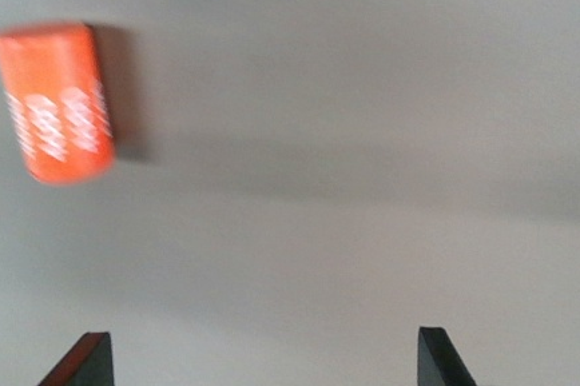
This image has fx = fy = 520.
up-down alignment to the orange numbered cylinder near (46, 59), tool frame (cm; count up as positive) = 9.7
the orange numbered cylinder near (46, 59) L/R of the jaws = left
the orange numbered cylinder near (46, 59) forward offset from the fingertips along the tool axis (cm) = 10.5
